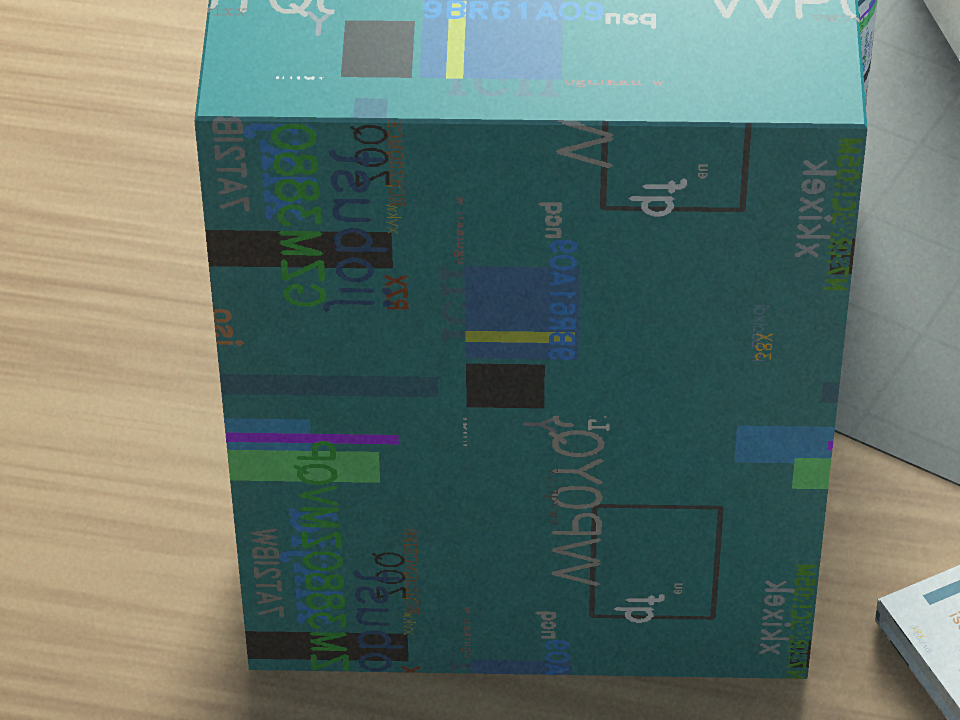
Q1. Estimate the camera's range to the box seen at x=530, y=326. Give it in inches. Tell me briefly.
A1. Approximately 31.9 in.

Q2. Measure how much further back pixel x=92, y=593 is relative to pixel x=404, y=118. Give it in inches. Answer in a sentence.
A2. I'd say 7.0 in.

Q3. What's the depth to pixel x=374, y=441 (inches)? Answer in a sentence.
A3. It's 33.2 in away.

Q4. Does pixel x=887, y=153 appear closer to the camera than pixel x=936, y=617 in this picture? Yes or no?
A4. no

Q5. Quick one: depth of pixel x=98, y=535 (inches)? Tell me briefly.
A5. Around 37.4 in.

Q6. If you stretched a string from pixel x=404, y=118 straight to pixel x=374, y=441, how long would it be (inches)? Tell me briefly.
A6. Estimated: 4.5 in.

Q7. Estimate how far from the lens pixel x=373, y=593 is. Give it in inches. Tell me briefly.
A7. Maybe 35.1 in.

